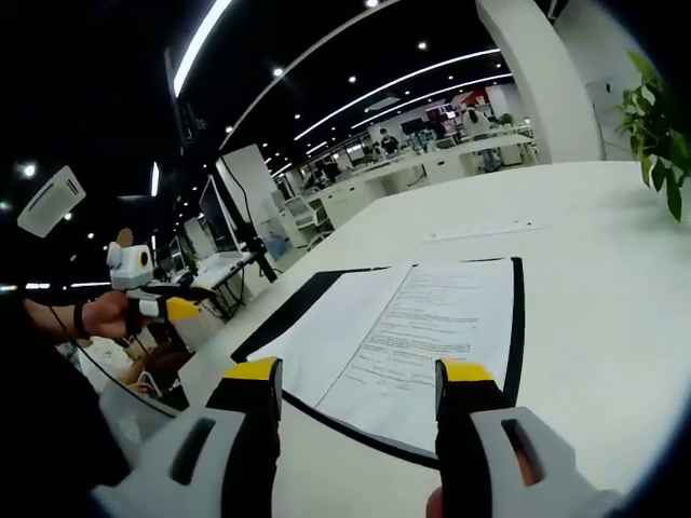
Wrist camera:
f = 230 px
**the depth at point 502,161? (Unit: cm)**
356.0 cm.

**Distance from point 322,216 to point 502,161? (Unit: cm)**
374.3 cm.

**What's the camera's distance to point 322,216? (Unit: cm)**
340.0 cm.

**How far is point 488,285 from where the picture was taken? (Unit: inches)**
11.0 in.

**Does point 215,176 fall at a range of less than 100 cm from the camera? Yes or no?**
Yes.

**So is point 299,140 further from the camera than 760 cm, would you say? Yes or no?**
No.

